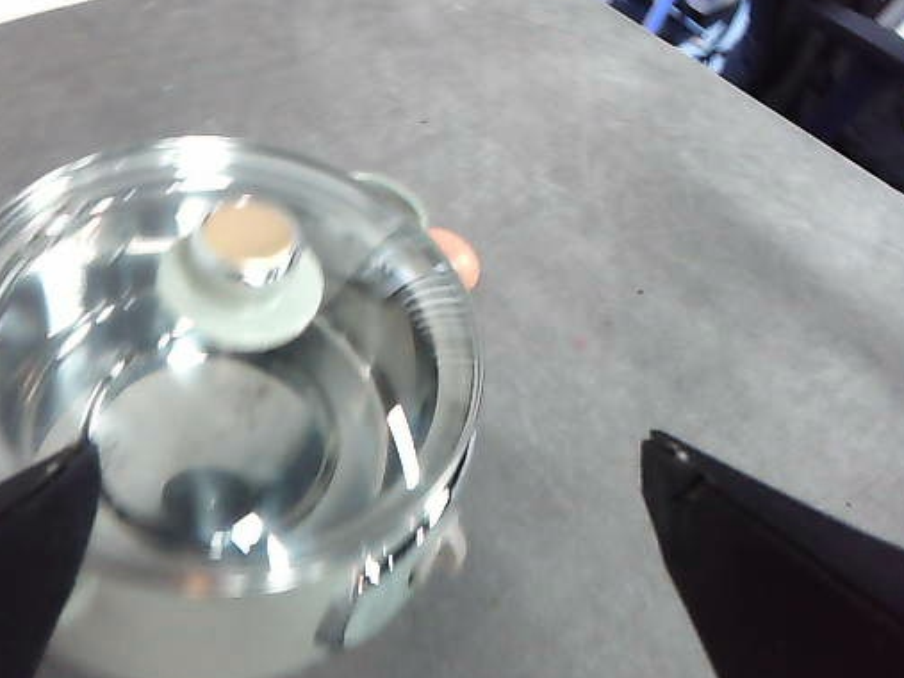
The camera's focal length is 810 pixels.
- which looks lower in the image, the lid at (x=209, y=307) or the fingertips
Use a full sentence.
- In the image, the fingertips appear lower than the lid at (x=209, y=307).
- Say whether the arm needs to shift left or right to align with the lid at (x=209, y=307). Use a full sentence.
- The lateral correction needed for the lid at (x=209, y=307) is to the left.
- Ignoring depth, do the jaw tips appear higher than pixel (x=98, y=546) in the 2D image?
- Yes.
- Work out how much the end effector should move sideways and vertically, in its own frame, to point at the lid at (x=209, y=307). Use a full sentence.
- In the gripper frame, pointing the fingers straight at the lid at (x=209, y=307) calls for a shift of 0.066 metres left and 0.047 metres down.
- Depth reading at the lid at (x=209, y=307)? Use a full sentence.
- The z-distance from the camera to the lid at (x=209, y=307) is 0.328 metres.
